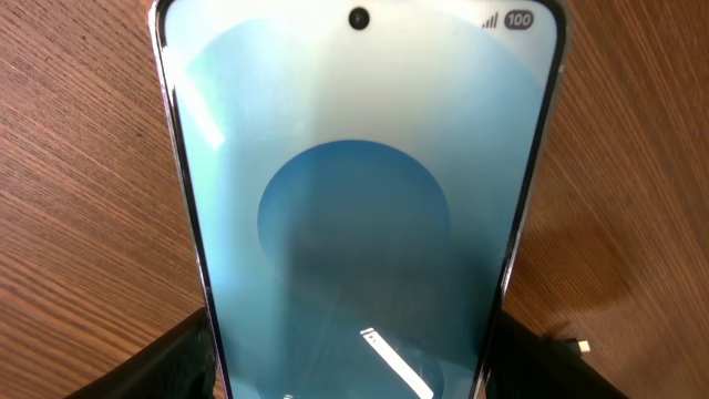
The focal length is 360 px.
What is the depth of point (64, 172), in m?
0.153
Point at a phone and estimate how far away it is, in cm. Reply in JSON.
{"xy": [358, 109], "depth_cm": 6.6}
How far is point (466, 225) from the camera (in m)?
0.074
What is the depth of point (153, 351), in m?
0.068
